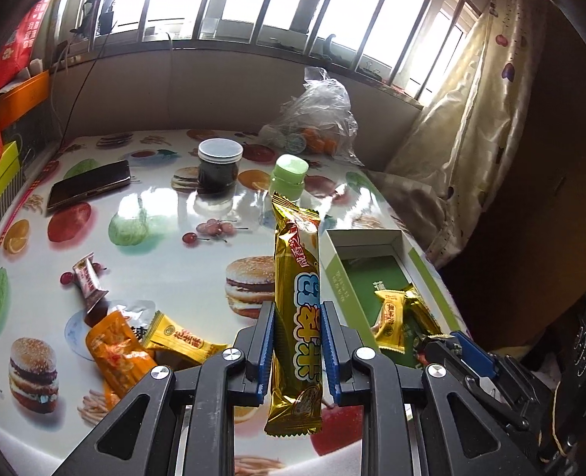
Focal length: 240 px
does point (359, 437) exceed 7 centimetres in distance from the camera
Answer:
yes
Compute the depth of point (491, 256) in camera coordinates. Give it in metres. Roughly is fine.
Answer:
0.71 metres
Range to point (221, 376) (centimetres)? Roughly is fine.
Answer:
6 centimetres
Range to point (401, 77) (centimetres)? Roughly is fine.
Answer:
63 centimetres
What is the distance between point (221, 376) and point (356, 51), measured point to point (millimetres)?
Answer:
735 millimetres
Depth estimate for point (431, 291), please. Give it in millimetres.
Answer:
297 millimetres
